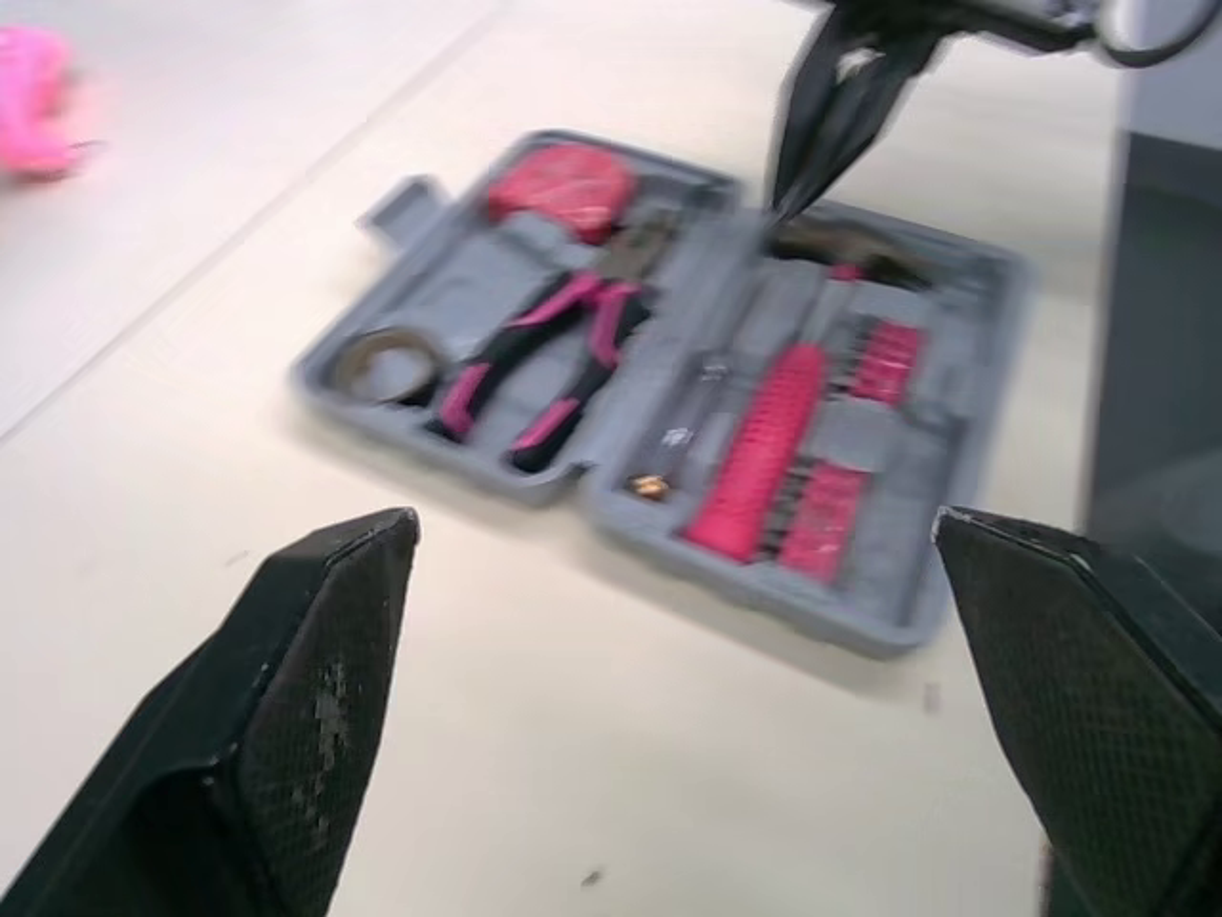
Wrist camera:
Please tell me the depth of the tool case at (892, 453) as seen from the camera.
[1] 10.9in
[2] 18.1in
1
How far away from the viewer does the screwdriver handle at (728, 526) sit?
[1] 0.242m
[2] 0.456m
1
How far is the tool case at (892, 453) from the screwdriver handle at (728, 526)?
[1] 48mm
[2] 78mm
2
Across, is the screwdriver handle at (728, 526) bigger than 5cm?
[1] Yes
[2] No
2
